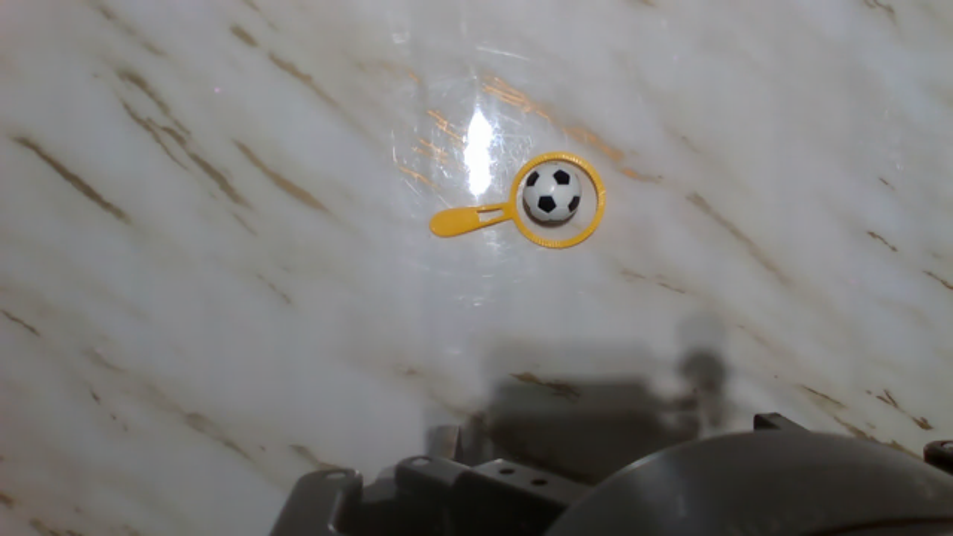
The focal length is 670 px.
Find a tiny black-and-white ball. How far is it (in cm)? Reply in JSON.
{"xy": [551, 191], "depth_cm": 39.2}
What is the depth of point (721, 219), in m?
0.426
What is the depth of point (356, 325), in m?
0.429
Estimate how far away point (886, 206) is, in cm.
42.6
